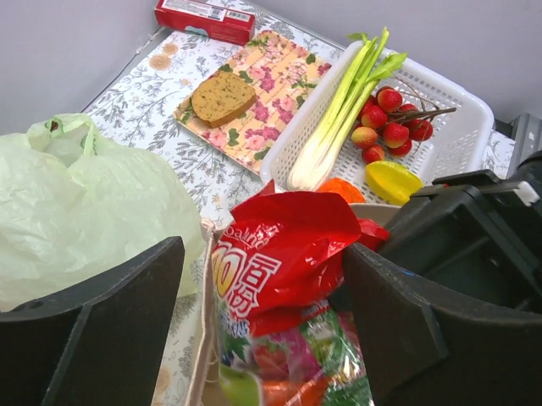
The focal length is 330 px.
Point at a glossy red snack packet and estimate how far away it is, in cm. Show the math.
Position in the image: (277, 268)
Edges: (248, 330), (311, 192)
Size in the image = √((311 − 248)² + (330 − 192)²) = 152 px
Physical size ≈ 6.8 cm
Depth = focal length × physical size / size in the image = 330 × 6.8 / 152 = 14.8 cm
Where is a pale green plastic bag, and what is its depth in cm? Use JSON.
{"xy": [87, 200], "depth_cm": 29.7}
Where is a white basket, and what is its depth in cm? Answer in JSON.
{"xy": [456, 147], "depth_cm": 56.4}
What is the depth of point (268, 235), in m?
0.157
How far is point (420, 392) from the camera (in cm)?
7.6
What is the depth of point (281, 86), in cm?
63.4
